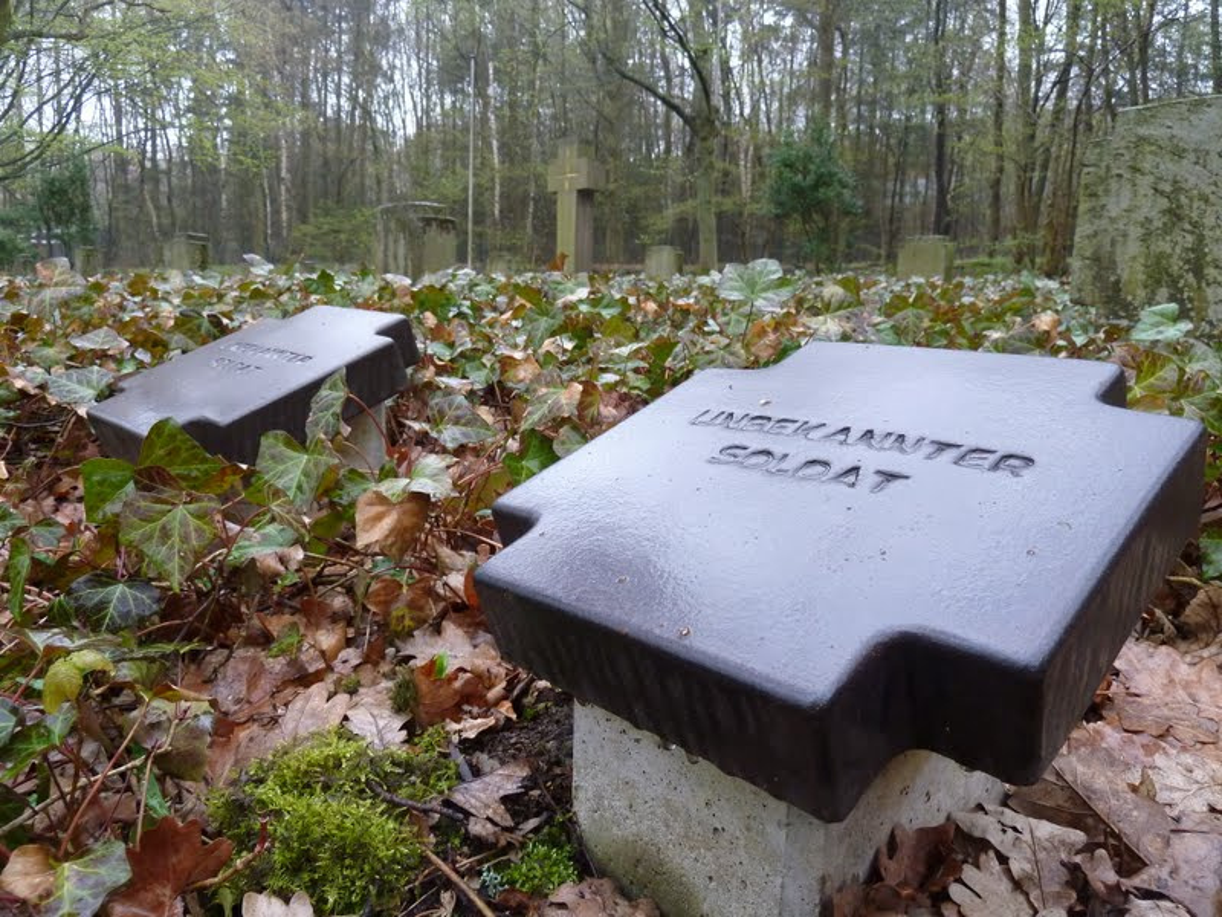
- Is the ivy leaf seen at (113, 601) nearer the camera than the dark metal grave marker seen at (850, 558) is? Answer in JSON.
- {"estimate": false}
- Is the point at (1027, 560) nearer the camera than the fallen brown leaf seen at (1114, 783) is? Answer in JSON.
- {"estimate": true}
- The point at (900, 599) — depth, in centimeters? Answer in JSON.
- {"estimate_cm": 51.8}
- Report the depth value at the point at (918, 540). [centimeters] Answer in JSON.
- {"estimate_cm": 55.4}
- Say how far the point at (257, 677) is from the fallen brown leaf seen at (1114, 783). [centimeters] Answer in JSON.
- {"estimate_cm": 57.4}
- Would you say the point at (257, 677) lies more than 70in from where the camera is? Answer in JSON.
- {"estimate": false}
